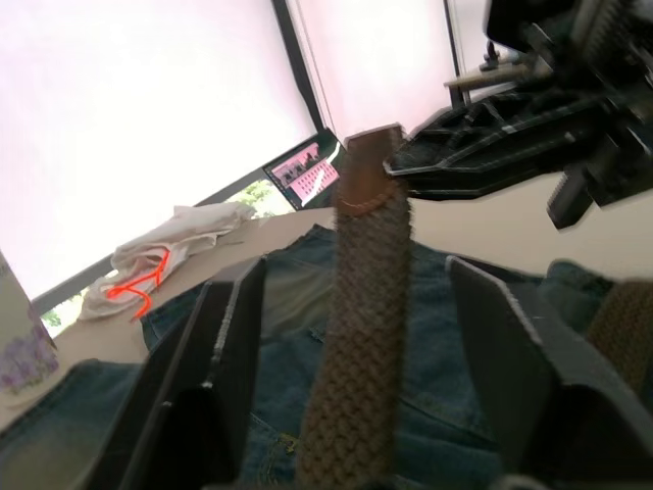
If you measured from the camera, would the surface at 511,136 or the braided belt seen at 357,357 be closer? The braided belt seen at 357,357
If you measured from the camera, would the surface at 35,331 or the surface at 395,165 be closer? The surface at 395,165
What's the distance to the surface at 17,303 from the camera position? 40.3cm
